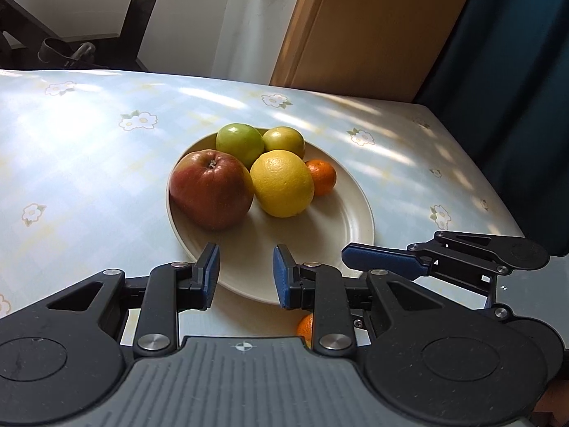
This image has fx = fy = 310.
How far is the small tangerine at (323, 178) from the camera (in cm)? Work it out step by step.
Real size: about 3.5 cm
Opposite edges: (318, 159), (328, 193)
Size in pixels = sqrt((328 - 318)^2 + (193 - 159)^2) = 35 px
Distance = focal length * real size / size in pixels = 310 * 3.5 / 35 = 31.0 cm
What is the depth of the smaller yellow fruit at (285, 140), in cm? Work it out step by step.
Real size: about 4.2 cm
Opposite edges: (262, 136), (304, 144)
Size in pixels = sqrt((304 - 262)^2 + (144 - 136)^2) = 43 px
Distance = focal length * real size / size in pixels = 310 * 4.2 / 43 = 30.3 cm
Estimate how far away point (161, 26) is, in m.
0.903
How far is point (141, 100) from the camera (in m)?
0.357
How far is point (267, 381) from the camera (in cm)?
4.8
